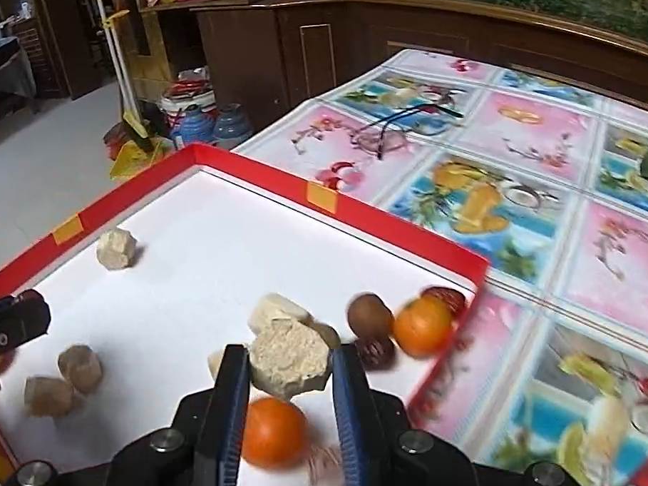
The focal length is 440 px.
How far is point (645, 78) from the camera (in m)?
0.763
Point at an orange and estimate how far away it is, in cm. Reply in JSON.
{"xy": [425, 324], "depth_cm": 20.5}
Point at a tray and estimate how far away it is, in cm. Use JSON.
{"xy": [227, 230], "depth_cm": 30.8}
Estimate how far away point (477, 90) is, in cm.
45.4
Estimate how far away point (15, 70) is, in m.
3.084
